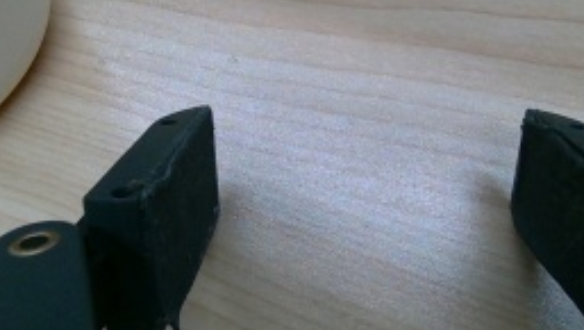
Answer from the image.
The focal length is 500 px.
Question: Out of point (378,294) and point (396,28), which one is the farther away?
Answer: Point (396,28).

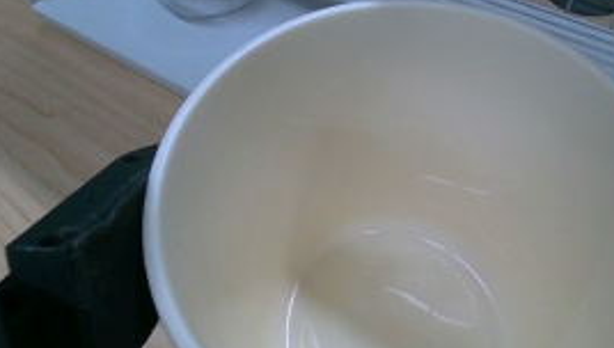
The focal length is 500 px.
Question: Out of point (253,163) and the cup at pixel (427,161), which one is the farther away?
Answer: The cup at pixel (427,161).

